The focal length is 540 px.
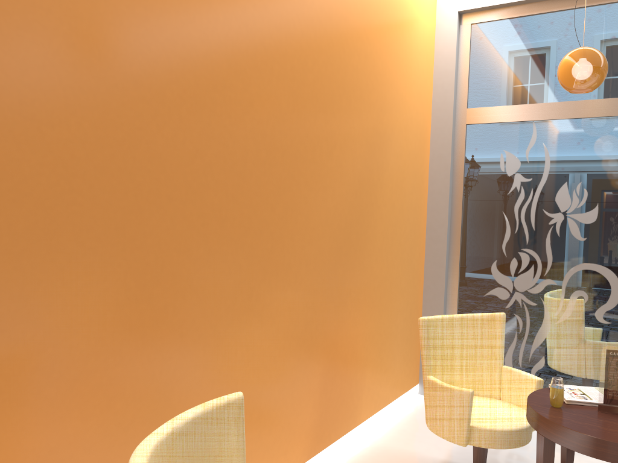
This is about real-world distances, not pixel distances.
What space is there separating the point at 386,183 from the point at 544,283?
5.39ft

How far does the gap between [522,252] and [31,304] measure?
395cm

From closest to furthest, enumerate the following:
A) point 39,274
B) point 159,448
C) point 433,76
point 159,448
point 39,274
point 433,76

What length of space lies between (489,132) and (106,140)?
368 cm

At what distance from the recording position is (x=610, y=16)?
4243mm

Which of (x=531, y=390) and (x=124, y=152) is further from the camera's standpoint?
(x=531, y=390)

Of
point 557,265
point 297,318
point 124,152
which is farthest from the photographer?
point 557,265

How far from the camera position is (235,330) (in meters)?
2.62

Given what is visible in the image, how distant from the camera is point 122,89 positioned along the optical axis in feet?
6.52

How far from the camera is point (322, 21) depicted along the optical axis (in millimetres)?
3188

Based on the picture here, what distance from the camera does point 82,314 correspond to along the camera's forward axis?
189cm

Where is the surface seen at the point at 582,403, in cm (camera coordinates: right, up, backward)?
(143, -90, -279)

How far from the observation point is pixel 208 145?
2397mm

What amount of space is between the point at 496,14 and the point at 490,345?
2928 mm

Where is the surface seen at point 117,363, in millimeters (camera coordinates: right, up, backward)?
(-726, -500, -2028)

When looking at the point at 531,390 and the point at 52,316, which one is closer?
the point at 52,316

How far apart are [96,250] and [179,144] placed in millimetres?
584

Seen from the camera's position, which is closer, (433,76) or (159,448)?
(159,448)

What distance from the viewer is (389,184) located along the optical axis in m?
4.16

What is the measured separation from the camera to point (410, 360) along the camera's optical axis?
187 inches

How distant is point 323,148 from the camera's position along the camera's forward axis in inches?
129

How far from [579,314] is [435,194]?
155 centimetres

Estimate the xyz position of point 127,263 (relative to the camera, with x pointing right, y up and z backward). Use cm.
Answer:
(-69, -12, -204)
